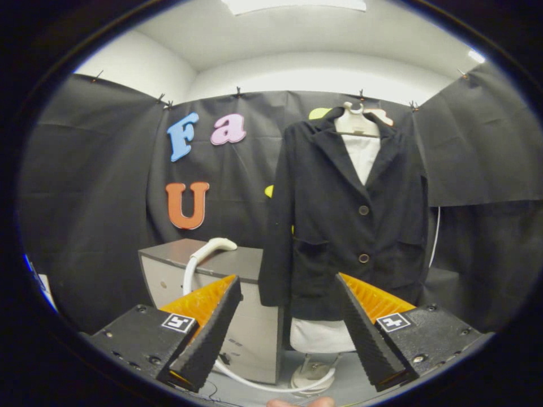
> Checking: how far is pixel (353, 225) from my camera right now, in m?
0.384
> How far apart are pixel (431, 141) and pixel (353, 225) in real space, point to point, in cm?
88.3
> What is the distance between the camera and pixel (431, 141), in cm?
65.4
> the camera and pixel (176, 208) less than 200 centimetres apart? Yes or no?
yes
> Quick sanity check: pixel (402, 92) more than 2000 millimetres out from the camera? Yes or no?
no
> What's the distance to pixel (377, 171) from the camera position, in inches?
15.1
